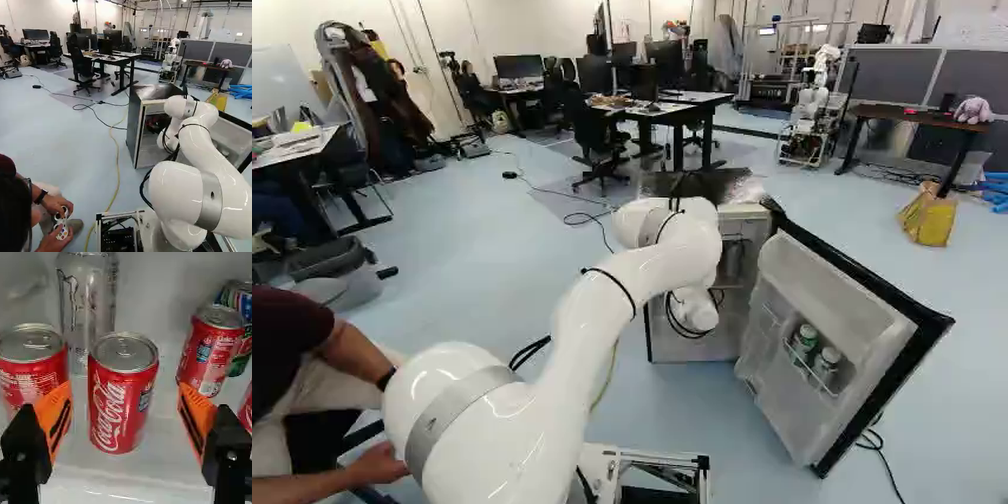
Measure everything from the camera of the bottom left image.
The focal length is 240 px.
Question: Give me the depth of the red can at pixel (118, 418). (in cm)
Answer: Depth: 19.4 centimetres.

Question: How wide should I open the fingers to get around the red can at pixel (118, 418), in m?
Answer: Approximately 0.051 metres.

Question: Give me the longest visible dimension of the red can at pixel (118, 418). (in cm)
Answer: 10.9 centimetres.

